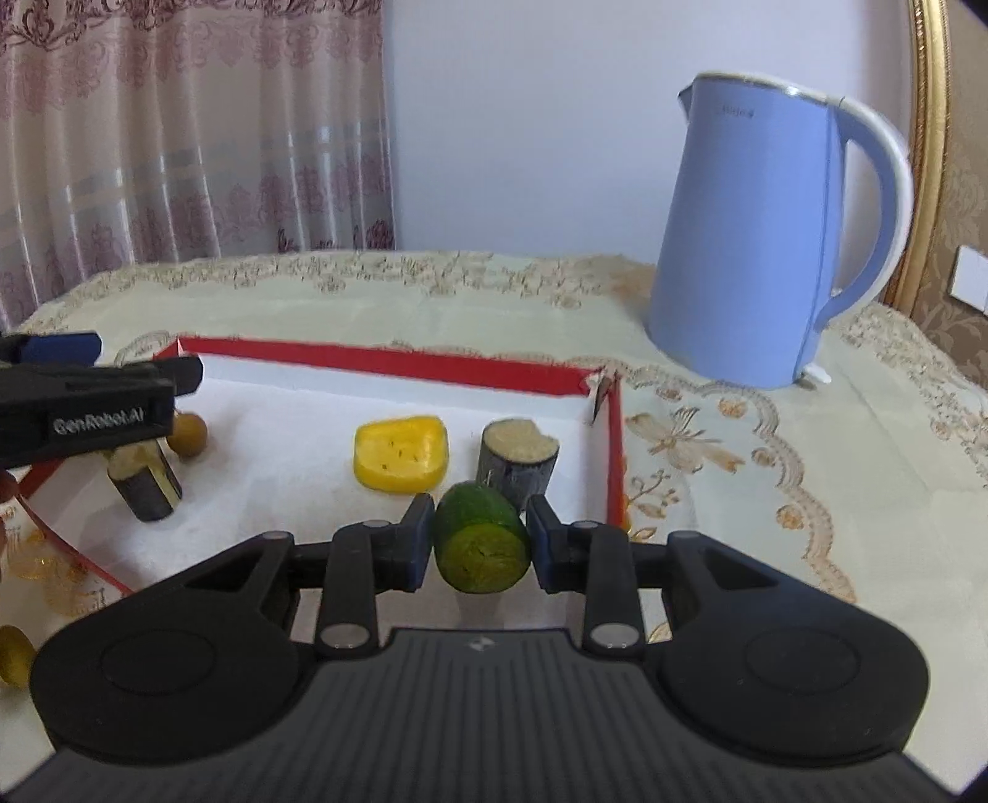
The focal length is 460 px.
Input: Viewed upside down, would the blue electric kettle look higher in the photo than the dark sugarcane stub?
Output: No
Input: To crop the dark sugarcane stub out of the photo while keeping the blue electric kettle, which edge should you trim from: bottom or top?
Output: Bottom
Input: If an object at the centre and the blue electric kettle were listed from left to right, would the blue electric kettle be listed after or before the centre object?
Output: After
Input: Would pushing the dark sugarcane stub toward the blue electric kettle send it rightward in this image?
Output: Yes
